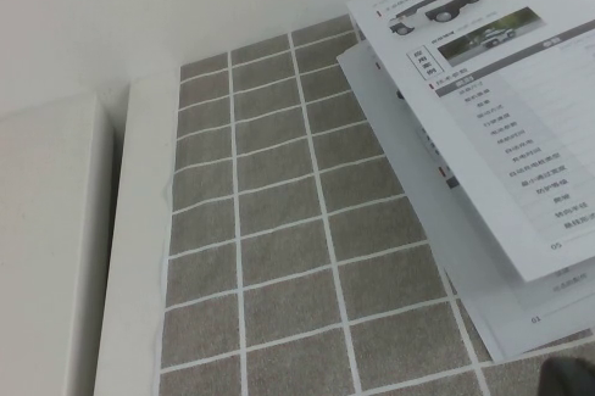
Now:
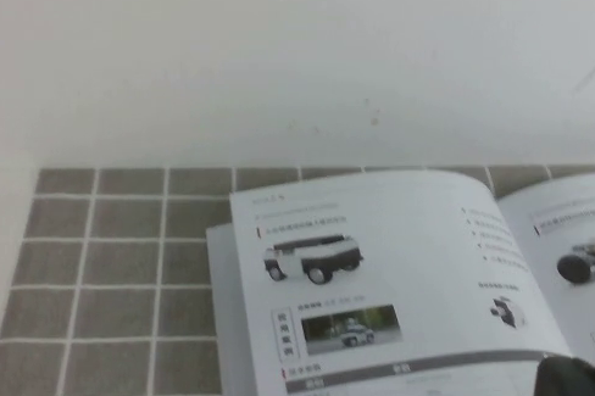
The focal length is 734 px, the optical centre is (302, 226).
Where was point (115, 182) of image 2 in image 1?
[246, 54]
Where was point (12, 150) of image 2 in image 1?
[151, 51]
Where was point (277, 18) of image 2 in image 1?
out of view
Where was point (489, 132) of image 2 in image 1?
out of view
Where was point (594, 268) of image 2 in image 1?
out of view
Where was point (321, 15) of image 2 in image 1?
out of view
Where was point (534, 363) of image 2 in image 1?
out of view
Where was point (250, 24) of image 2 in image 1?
out of view
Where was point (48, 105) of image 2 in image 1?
out of view
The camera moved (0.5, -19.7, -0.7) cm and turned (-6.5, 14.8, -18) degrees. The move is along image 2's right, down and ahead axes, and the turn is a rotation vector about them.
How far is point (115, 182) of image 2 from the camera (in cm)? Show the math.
In image 1: (246, 54)
Lens distortion: small
Without the rotation = (246, 54) rotated by (6.5, -14.8, 18) degrees = (121, -87)
Parallax in y = -87 - 182 = -269 px
Pixels from centre = -87 - 226 = -313 px
Depth = (focal length * move down - pixels from centre * move ahead) / parallax = (734 * (-19.7) - (-313) * (-0.7)) / (-269) = (-14459.8 - 219.1) / (-269) = -14678.9 / (-269) = 54.6 cm
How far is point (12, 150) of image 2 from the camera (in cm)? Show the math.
In image 1: (151, 51)
Lens distortion: small
Without the rotation = (151, 51) rotated by (6.5, -14.8, 18) degrees = (16, -133)
Parallax in y = -133 - 150 = -283 px
Pixels from centre = -133 - 226 = -359 px
Depth = (focal length * move down - pixels from centre * move ahead) / parallax = (734 * (-19.7) - (-359) * (-0.7)) / (-283) = (-14459.8 - 251.3) / (-283) = -14711.1 / (-283) = 52.0 cm
